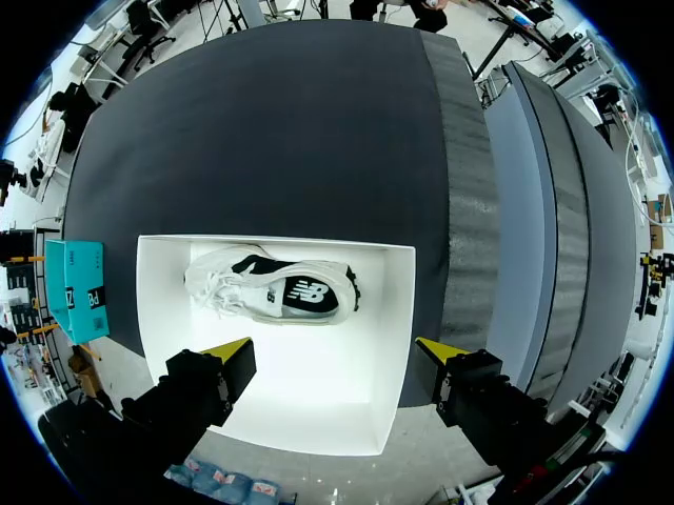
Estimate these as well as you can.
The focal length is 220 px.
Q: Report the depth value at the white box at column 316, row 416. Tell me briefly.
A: 0.330 m or so.
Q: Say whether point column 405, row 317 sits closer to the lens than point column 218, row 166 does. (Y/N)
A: Y.
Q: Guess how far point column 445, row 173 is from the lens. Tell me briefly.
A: 0.357 m from the camera.
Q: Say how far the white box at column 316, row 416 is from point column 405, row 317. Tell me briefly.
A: 0.268 m or so.
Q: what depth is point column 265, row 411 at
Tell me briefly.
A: The depth is 0.327 m.
